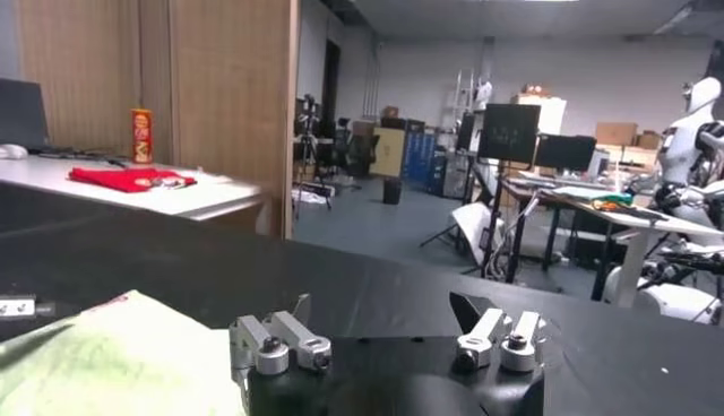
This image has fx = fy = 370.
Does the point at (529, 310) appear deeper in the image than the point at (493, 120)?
No
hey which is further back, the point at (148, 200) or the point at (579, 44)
The point at (579, 44)
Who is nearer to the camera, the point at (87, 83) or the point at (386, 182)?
The point at (87, 83)
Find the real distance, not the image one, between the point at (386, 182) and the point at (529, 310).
5.06 m
